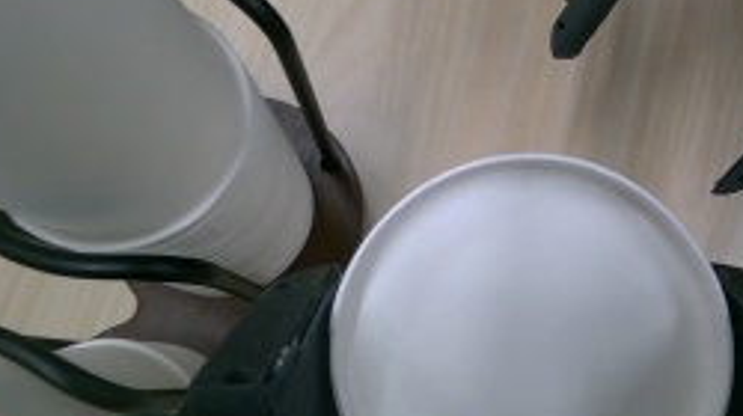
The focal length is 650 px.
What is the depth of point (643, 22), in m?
0.315
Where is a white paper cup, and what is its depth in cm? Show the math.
Pixel: (533, 331)
Opposite edges: (331, 355), (729, 355)
Size in the image = 729 - 331 = 398 px
Actual size: about 5.3 cm
Distance = focal length * actual size / size in the image = 650 * 5.3 / 398 = 8.7 cm
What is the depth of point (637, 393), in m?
0.086
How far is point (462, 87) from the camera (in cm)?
30.4
